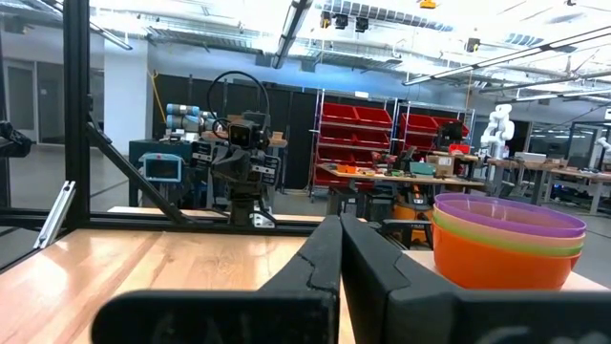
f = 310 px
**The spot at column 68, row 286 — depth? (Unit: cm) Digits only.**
46.5

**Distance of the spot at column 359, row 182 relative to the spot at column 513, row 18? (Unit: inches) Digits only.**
123.7

